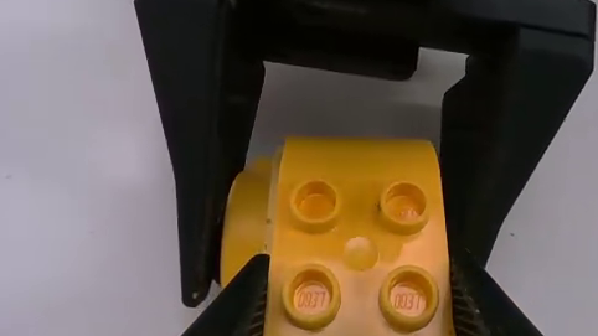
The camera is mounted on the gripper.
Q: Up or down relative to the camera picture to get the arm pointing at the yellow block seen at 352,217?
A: Up.
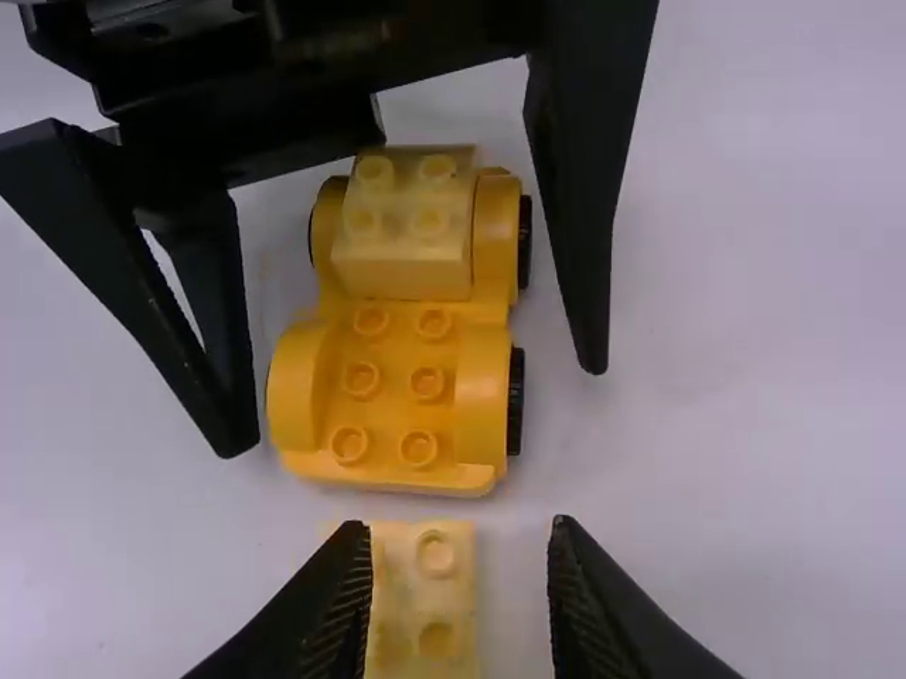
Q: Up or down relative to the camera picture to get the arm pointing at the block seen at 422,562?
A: Down.
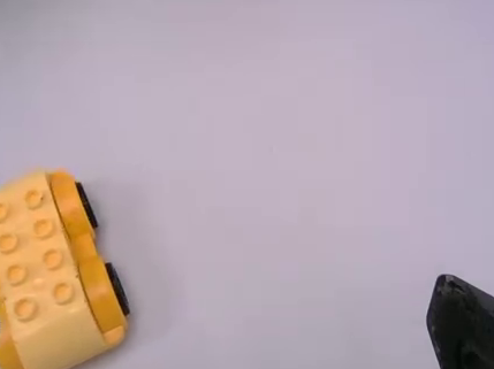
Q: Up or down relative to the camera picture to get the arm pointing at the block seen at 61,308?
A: Down.
